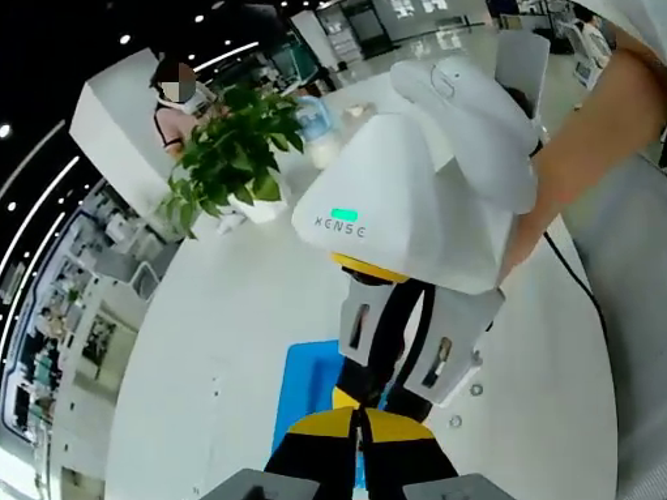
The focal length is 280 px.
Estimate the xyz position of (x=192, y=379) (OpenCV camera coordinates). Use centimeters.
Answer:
(-30.1, 25.9, 47.5)

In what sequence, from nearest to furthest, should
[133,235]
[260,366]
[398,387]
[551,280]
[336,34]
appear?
[398,387]
[551,280]
[260,366]
[133,235]
[336,34]

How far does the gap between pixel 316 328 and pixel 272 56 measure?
4.86 meters

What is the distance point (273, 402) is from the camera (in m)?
0.36

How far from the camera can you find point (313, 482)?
0.05 m

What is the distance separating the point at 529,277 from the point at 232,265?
621 mm

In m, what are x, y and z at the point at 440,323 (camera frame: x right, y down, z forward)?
(0.052, 0.036, 0.124)

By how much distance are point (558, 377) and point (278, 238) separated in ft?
1.92

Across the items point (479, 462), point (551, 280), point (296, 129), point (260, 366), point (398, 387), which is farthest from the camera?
point (296, 129)

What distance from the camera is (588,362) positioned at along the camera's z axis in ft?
0.61

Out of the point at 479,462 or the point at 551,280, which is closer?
the point at 479,462

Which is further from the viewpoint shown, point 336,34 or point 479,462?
point 336,34

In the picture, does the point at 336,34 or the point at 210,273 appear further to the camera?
the point at 336,34

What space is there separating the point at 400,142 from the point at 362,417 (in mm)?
110

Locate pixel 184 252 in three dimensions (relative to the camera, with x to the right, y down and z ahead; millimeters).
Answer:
(-547, 1, 908)

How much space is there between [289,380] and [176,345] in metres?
0.43

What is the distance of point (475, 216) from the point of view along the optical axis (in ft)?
0.26

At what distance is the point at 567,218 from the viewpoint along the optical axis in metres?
0.30

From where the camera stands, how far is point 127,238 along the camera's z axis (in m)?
2.07

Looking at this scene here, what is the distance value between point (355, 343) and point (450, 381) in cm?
6.1

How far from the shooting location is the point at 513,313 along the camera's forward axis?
27.3 centimetres

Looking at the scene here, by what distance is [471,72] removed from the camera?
2.36 inches

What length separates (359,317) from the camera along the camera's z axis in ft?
0.51
